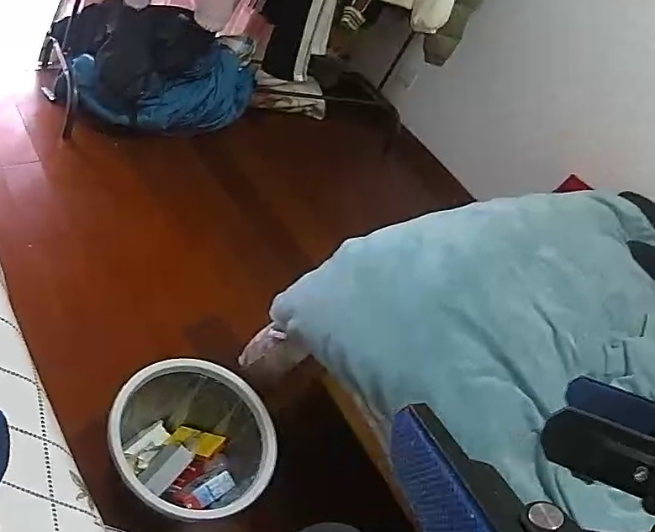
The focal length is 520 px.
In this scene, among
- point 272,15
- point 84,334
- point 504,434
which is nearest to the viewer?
point 504,434

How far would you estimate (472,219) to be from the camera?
835 mm

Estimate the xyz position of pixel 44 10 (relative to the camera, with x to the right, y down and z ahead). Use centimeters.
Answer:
(-114.1, -111.4, 176.9)

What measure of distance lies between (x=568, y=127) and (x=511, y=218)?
1188 millimetres

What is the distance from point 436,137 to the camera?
223.6 cm

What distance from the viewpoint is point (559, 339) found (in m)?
0.790

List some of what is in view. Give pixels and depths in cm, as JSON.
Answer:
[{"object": "round white trash bin", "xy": [193, 437], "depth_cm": 82.2}, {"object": "teal blanket", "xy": [513, 332], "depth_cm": 72.1}]

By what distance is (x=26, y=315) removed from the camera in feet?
3.065

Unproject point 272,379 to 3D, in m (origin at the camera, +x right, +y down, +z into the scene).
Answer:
(-0.090, 0.195, 0.876)

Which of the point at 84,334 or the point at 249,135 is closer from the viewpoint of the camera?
the point at 84,334

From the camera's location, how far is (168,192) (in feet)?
4.523

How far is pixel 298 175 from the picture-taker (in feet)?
5.684

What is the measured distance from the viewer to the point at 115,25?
1280mm

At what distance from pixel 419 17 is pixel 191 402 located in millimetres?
1365

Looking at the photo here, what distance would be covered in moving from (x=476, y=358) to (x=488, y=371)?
0.025m

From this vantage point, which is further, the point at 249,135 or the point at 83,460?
the point at 249,135

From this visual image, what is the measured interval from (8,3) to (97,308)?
162.4cm

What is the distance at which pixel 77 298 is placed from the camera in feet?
3.360
